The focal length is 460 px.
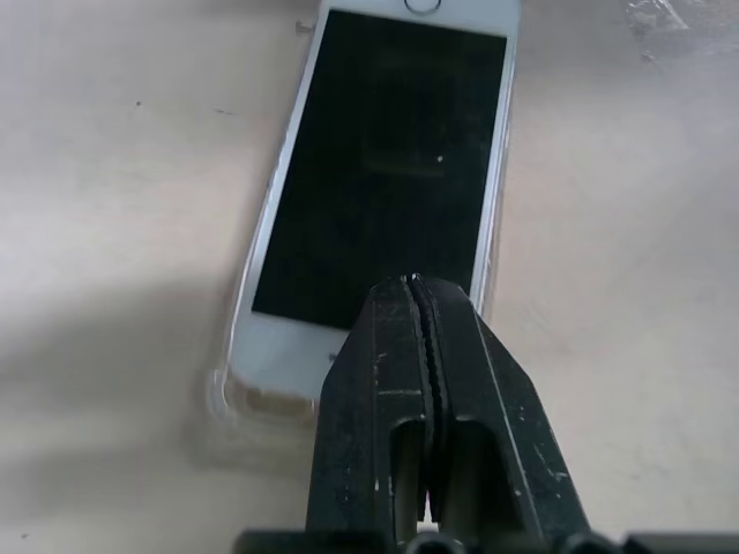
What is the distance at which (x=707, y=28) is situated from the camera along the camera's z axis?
134 millimetres

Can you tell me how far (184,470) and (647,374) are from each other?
10.4cm

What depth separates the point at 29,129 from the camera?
120 millimetres

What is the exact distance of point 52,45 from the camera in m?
0.128

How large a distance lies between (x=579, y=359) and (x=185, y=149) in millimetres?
110

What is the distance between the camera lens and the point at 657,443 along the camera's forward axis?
98mm

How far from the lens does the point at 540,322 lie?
0.346 ft

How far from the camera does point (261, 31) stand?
12.9 cm

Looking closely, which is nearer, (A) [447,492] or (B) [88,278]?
(A) [447,492]

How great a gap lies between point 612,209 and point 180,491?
0.120 m

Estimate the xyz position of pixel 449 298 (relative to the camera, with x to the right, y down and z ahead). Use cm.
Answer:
(1.5, 0.4, 8.5)

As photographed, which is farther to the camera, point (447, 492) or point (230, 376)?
point (230, 376)

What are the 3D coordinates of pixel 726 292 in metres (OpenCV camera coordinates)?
(0.086, 0.003, 0.109)

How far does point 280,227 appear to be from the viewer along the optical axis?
4.35 inches

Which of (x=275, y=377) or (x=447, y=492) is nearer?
(x=447, y=492)

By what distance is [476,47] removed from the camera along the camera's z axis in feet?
0.403

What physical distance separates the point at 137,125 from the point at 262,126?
0.110 feet
